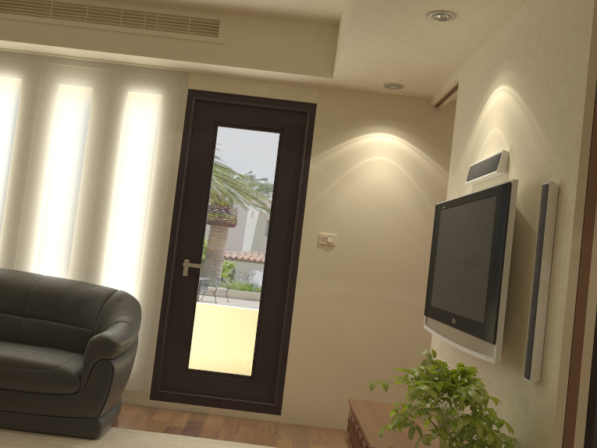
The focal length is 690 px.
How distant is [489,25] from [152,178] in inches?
109

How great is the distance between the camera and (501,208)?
296cm

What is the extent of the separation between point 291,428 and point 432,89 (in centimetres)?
271

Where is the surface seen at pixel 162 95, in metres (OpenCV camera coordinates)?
(-1.06, -1.00, 5.34)

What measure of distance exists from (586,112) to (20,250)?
13.9ft

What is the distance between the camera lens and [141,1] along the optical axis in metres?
5.07

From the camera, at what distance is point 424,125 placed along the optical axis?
5413 millimetres

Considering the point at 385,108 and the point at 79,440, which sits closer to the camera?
the point at 79,440

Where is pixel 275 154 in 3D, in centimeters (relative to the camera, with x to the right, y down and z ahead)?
(-18, -55, 542)

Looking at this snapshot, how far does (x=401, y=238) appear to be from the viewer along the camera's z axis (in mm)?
5371

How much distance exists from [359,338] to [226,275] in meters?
1.13

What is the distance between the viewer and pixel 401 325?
5.34 metres

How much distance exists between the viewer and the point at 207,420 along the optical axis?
506 centimetres

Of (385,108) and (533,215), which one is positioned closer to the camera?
(533,215)

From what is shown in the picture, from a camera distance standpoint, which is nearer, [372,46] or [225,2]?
[372,46]

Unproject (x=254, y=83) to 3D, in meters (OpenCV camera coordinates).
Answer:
(-0.34, -1.10, 5.37)

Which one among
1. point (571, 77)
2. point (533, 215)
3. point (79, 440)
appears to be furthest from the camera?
point (79, 440)

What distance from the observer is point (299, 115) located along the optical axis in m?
5.41

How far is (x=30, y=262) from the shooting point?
5.26 m

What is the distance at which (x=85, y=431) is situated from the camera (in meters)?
4.21

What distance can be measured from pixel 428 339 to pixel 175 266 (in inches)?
79.6

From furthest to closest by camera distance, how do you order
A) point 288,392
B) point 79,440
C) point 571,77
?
point 288,392
point 79,440
point 571,77

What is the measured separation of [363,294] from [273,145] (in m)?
1.35
